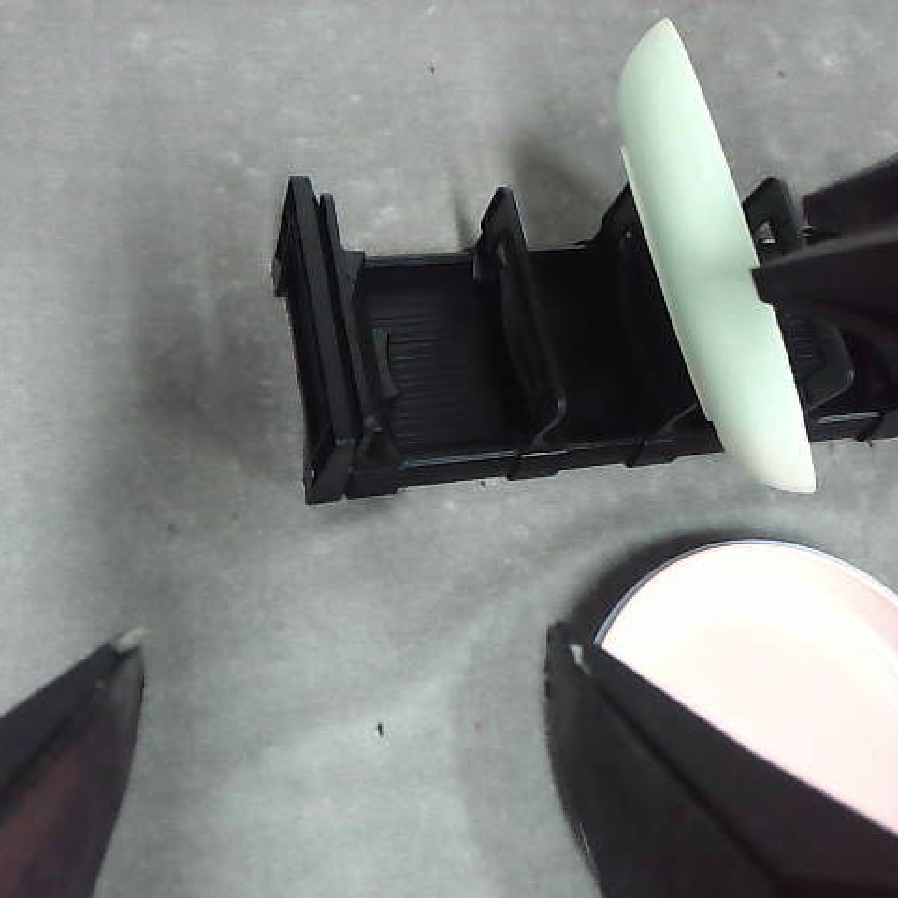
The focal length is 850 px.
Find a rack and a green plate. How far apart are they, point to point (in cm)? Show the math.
Rack: pixel (425, 376), depth ≈ 41.3 cm
Green plate: pixel (709, 242), depth ≈ 28.0 cm
Offset across the image ≈ 8.7 cm
Depth offset = 41.3 - 28.0 = 13.3 cm
Straight-line distance = sqrt(offset across the image^2 + depth offset^2) = sqrt(8.7^2 + 13.3^2) = 15.9 cm
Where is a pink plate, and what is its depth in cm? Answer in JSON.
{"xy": [784, 655], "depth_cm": 40.1}
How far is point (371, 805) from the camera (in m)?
0.35
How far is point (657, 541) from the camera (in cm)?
41.4
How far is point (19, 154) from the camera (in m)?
0.42
